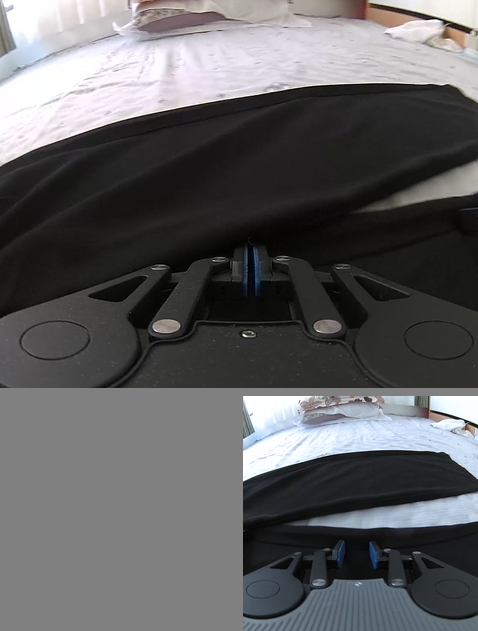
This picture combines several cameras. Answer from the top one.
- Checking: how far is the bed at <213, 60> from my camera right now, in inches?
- 21.9in.
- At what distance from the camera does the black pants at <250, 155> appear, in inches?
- 9.6in.
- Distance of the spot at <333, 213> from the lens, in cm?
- 18.1cm.
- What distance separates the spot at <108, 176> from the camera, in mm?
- 233mm.
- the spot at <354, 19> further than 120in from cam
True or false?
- False.
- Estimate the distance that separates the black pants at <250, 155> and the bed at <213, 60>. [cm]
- 41.2cm.
